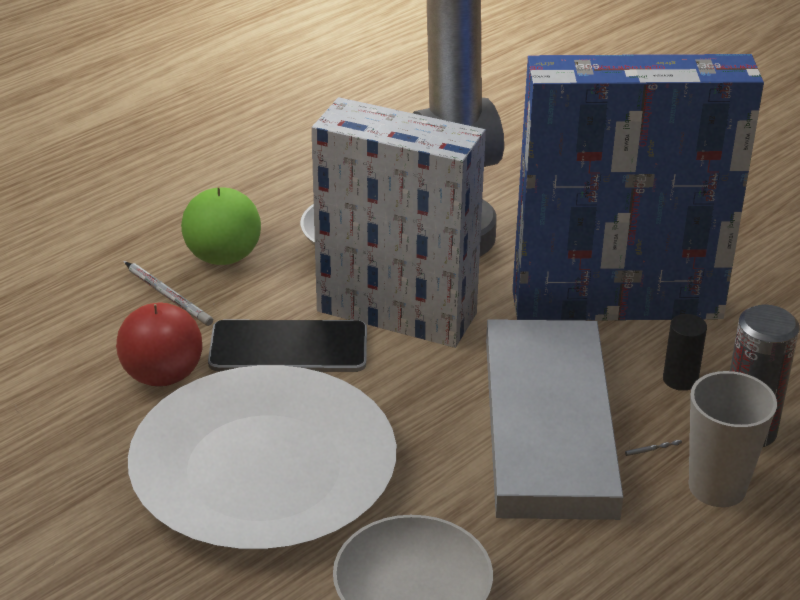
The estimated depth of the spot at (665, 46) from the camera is 2.1 meters.
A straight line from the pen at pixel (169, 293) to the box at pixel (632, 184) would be 0.5 meters long.
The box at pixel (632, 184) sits 1.5 meters from the camera.
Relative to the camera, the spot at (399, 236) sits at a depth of 1.5 meters.
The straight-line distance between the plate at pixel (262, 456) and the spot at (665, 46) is 0.9 meters.
